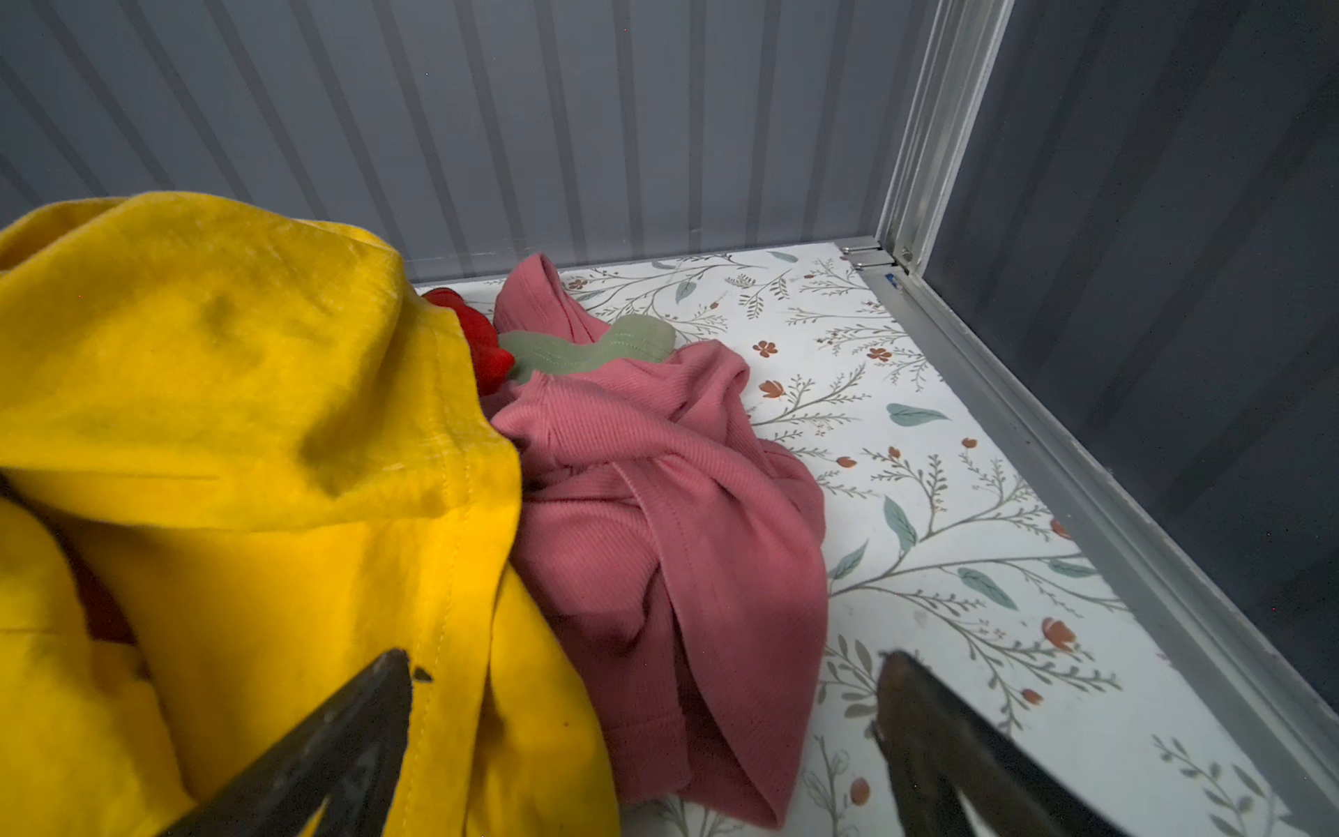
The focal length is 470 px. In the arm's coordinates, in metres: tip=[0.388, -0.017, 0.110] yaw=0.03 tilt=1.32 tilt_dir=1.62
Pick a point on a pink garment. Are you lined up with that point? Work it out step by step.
Pink garment: at (667, 556)
Going straight down, the gripper lands at: (653, 783)
Error right in the picture ~ 0.006 m
Error up in the picture ~ 0.050 m
Picture right, in the arm's axes = (cos(yaw), sin(yaw)) = (cos(0.03), sin(0.03)) = (1.000, 0.030)
Picture up, in the arm's axes = (-sin(yaw), cos(yaw)) = (-0.030, 1.000)
Move = error right * picture right + error up * picture up = 0.006 * (1.000, 0.030) + 0.050 * (-0.030, 1.000) = (0.005, 0.050) m
Goal = tip + move = (0.388, -0.017) + (0.005, 0.050) = (0.393, 0.033) m
Distance to move = sqrt(0.005**2 + 0.050**2) = 0.050 m
Lined up (within 0.02 m)? 0.050 >= 0.02, so no
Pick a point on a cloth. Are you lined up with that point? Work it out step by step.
Cloth: at (258, 451)
Going straight down, the gripper lands at: (653, 783)
Error right in the picture ~ -0.094 m
Error up in the picture ~ 0.044 m
Picture right, in the arm's axes = (cos(yaw), sin(yaw)) = (cos(0.03), sin(0.03)) = (1.000, 0.030)
Picture up, in the arm's axes = (-sin(yaw), cos(yaw)) = (-0.030, 1.000)
Move = error right * picture right + error up * picture up = -0.094 * (1.000, 0.030) + 0.044 * (-0.030, 1.000) = (-0.095, 0.041) m
Goal = tip + move = (0.388, -0.017) + (-0.095, 0.041) = (0.293, 0.024) m
Distance to move = sqrt((-0.095)**2 + 0.041**2) = 0.103 m
Lined up (within 0.02 m)? 0.103 >= 0.02, so no
